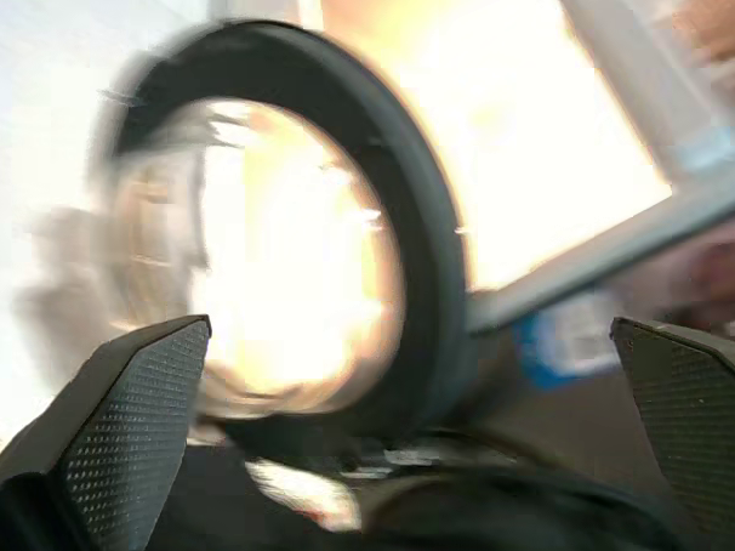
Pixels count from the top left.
estimated 3D distance, point (568, 450) to point (511, 433) = 4.9 centimetres.
point (182, 244) depth = 42.1 centimetres.
deeper object, point (511, 433) vs point (411, 151) = Point (511, 433).
nearer of point (518, 210) and point (568, 450) = Point (568, 450).
viewer distance to point (563, 305) = 36.8 centimetres.
point (486, 155) range from camera = 45.2 centimetres.
